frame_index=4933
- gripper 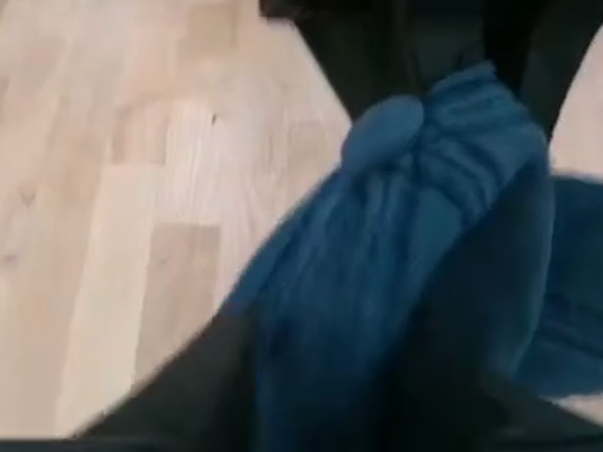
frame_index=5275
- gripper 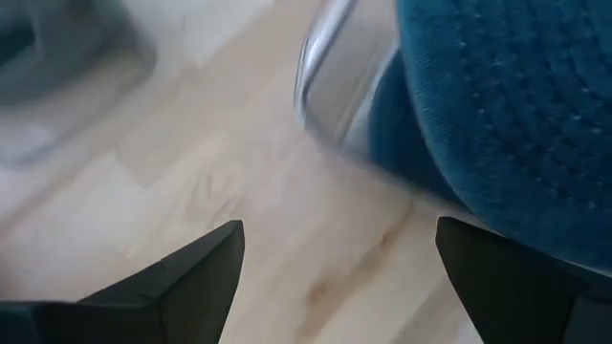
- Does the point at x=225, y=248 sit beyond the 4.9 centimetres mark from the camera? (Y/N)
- Y.
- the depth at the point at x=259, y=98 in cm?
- 23.1 centimetres.
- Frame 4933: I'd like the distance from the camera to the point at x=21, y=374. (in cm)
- 33.9 centimetres.
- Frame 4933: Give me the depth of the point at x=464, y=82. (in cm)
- 10.6 centimetres.
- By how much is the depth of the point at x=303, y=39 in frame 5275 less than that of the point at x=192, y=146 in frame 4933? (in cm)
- 18.0 centimetres.
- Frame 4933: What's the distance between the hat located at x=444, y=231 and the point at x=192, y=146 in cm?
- 34.3 centimetres.
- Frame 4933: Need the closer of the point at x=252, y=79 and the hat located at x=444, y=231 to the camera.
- The hat located at x=444, y=231.
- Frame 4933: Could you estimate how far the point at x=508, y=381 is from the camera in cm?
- 7.2 centimetres.
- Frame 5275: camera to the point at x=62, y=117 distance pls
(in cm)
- 23.1 centimetres.
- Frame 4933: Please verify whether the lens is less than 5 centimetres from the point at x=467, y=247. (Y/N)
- N.
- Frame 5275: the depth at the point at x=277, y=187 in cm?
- 21.8 centimetres.
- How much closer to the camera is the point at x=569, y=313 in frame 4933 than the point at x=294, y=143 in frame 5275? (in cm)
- 8.0 centimetres.
